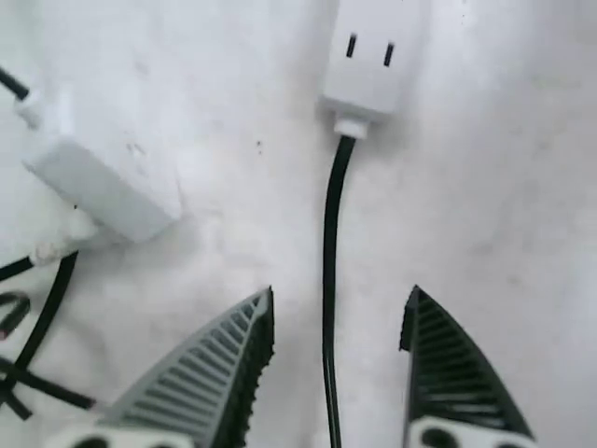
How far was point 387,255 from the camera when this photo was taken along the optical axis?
6.30 inches

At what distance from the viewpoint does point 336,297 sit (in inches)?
6.45

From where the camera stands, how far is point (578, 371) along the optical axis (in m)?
0.156

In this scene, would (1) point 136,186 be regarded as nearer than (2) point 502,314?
Yes

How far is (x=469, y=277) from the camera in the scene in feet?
0.516

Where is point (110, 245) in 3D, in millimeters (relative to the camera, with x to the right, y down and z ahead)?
(-77, 9, 172)

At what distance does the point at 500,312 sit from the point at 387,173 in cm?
6.7

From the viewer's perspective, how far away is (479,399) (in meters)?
0.083

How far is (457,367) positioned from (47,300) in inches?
6.32

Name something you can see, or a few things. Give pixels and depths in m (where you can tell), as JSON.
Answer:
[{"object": "white socket", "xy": [373, 65], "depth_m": 0.138}, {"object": "black cord", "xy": [328, 234]}]

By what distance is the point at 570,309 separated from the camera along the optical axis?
0.154 metres

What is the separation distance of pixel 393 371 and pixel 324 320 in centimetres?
3.4

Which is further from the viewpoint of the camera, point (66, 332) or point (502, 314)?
point (66, 332)

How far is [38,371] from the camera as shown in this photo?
0.184m

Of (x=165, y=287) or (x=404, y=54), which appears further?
(x=165, y=287)

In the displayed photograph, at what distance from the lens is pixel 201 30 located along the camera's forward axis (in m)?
0.158

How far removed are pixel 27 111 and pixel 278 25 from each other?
0.288 feet

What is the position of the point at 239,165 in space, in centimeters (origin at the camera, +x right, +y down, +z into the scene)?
(-2.3, -2.2, 16.2)
